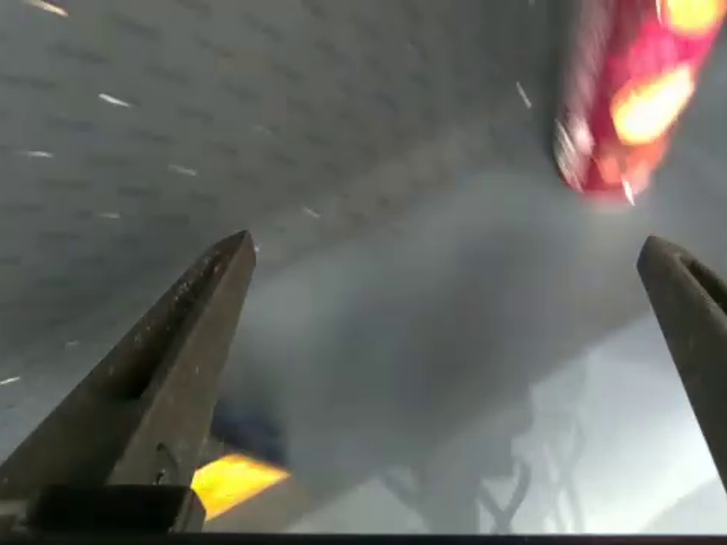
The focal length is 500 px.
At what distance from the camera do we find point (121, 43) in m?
0.220

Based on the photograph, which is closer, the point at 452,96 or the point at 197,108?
the point at 197,108

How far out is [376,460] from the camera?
290 millimetres

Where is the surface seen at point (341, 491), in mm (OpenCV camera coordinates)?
(-12, 126, 286)

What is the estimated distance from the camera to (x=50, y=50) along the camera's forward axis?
21.2 cm

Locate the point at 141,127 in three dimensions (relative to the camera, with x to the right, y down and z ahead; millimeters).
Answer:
(-108, -71, 255)

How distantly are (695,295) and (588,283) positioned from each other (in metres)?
0.229

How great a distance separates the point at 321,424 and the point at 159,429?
9.33 inches

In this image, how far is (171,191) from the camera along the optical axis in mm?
292

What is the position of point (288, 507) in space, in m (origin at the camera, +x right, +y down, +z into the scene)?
(-0.043, 0.136, 0.289)

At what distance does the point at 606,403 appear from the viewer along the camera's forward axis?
10.76 inches

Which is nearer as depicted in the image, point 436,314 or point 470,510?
point 470,510

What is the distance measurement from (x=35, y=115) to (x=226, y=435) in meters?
0.202

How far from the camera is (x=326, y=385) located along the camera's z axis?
321 mm

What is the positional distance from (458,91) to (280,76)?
116mm

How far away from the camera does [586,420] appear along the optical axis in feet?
0.890

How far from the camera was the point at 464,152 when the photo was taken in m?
0.356

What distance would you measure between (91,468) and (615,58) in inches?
10.97

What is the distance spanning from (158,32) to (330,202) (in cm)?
14.7

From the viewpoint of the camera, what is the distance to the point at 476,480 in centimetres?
27.1

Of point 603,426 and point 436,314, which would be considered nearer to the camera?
point 603,426
